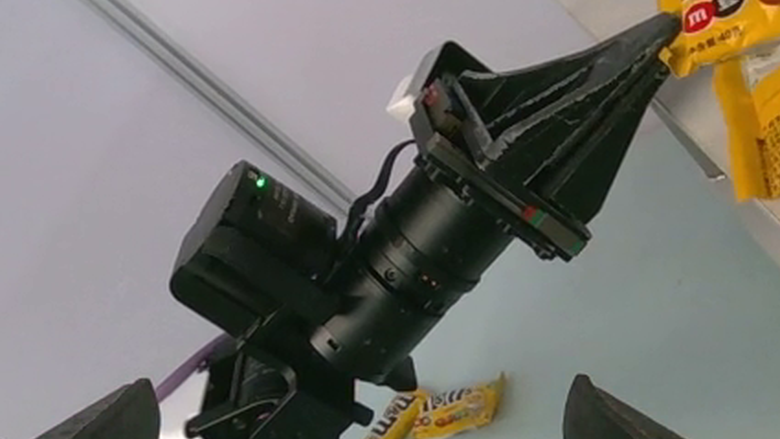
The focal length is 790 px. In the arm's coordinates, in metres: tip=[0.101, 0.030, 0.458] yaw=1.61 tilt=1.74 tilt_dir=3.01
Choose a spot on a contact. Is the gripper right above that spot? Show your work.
Contact: at (663, 37)
Where the gripper would land: below the picture
Gap right in the picture ≈ 0.084 m
Gap up in the picture ≈ 0.178 m
Picture right, in the arm's axes = (cos(yaw), sin(yaw)) = (cos(1.61), sin(1.61)) = (-0.039, 0.999)
Picture up, in the arm's axes = (-sin(yaw), cos(yaw)) = (-0.999, -0.039)
Move = gap right × picture right + gap up × picture up = 0.084 × (-0.039, 0.999) + 0.178 × (-0.999, -0.039) = (-0.181, 0.077) m
New position = tip + move = (0.101, 0.030) + (-0.181, 0.077) = (-0.080, 0.107) m
Distance to move = √((-0.181)² + 0.077²) = 0.197 m
Lined up (within 0.02 m)? 0.197 ≥ 0.02, so no
